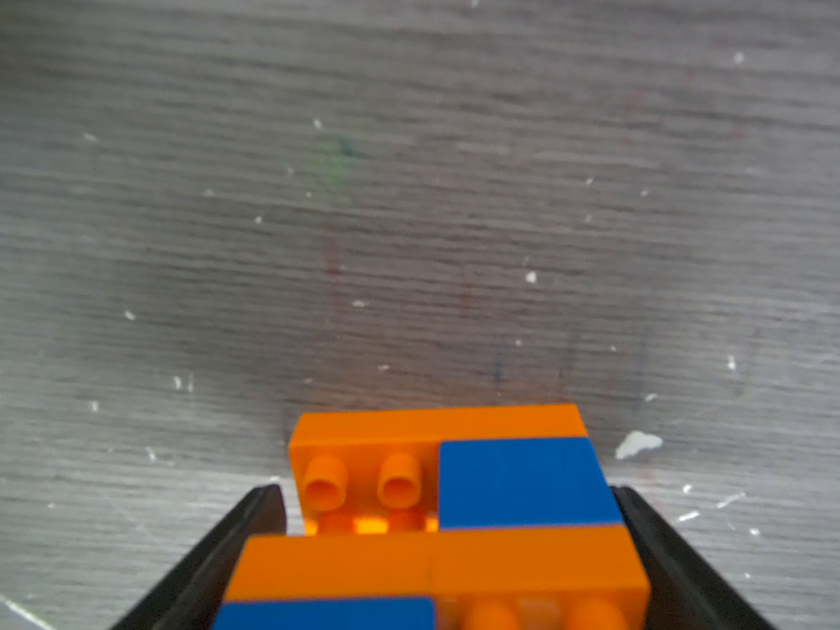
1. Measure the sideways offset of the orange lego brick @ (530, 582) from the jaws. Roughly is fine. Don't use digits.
Right: one centimetre
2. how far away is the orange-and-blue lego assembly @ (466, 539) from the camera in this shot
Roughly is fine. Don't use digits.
Seven centimetres
